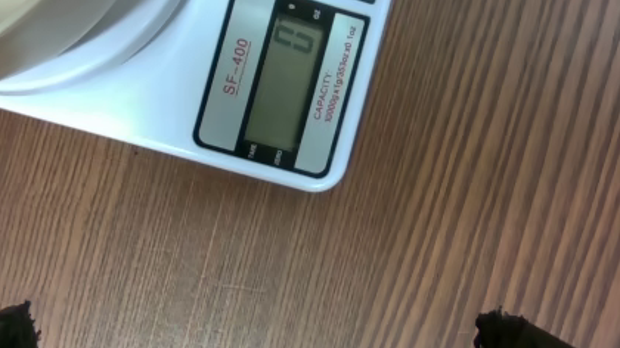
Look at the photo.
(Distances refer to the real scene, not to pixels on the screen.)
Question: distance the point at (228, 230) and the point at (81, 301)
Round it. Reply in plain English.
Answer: The vector from the point at (228, 230) to the point at (81, 301) has a length of 3 inches.

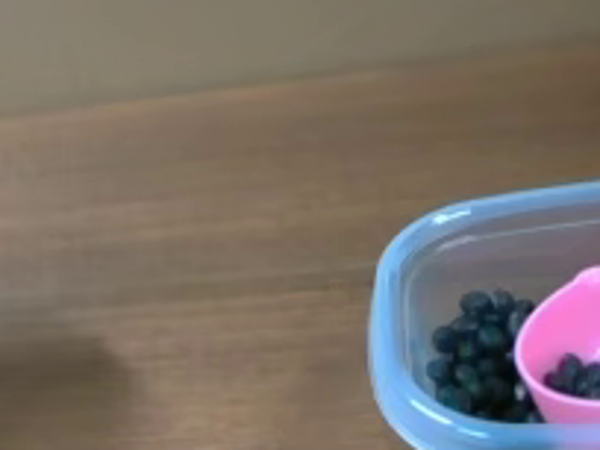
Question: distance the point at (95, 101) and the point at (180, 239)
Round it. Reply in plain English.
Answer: The vector from the point at (95, 101) to the point at (180, 239) has a length of 8 inches.

